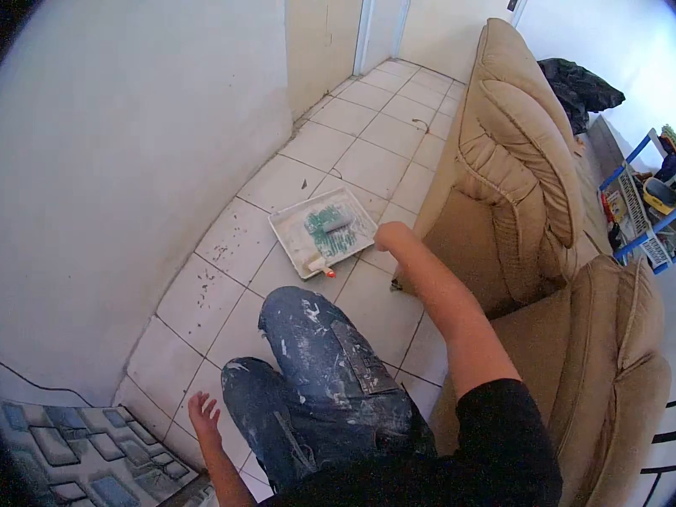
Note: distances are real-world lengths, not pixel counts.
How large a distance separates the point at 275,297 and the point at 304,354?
0.131 meters

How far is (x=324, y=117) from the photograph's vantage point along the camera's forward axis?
1.342 meters

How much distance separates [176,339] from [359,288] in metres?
0.707

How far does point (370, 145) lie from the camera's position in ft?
4.085

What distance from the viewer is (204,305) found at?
0.859 meters

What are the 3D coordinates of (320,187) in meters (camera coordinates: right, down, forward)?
(-0.079, -0.286, 1.102)

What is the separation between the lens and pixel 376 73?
5.418ft

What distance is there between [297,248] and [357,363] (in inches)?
23.32

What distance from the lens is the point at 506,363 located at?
0.819 feet

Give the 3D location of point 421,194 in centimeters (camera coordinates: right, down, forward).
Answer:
(37.8, -27.1, 112.6)

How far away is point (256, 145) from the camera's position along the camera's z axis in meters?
1.015

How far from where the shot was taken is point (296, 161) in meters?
1.169

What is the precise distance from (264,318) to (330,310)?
0.137 m

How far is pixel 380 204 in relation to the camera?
1.064m

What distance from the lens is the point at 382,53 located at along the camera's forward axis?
1.665m

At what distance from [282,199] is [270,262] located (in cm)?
28.9

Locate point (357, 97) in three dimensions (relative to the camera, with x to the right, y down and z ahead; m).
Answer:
(0.115, -1.015, 1.464)
